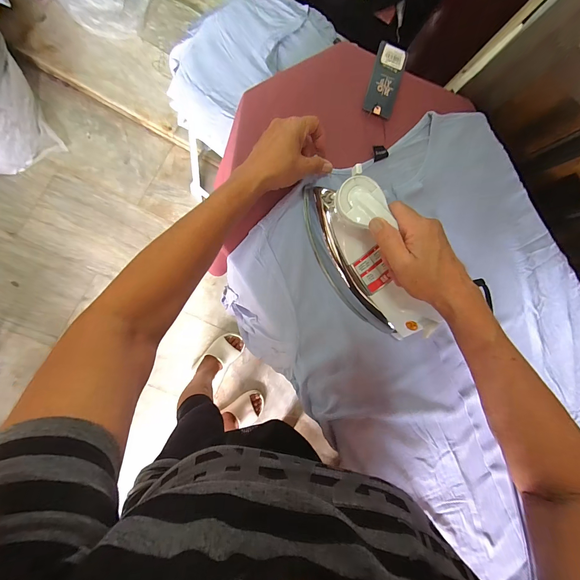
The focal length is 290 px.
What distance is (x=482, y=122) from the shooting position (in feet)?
1.521

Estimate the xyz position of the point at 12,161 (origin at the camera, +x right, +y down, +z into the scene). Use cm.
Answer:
(-96.7, -45.0, 102.6)

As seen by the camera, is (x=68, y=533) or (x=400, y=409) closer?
(x=68, y=533)

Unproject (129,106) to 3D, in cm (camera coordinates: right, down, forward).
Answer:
(-61.3, -70.2, 112.5)

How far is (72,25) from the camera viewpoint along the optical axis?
112.4 centimetres

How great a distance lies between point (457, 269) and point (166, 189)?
1.153m

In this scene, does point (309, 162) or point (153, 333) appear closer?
point (153, 333)

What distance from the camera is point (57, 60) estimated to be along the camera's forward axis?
1.076m

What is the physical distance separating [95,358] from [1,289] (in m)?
1.205

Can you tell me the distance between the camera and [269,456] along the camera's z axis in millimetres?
258

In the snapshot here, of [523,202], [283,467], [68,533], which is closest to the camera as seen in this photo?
[68,533]

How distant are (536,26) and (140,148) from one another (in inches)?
49.64

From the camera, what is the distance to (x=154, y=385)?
1121 millimetres

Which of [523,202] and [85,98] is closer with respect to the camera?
[523,202]

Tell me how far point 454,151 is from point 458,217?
0.329ft

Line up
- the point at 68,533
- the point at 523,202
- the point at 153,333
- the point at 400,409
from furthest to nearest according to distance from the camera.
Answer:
the point at 523,202, the point at 400,409, the point at 153,333, the point at 68,533

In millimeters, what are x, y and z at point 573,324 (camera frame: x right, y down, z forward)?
(455, 55, 472)

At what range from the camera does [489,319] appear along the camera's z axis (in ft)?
0.911

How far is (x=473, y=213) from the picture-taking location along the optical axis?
451 mm

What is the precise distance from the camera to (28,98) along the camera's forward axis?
3.381 ft

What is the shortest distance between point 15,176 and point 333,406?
1.361 meters

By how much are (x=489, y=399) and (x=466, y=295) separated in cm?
10.5

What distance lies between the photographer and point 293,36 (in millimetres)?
617
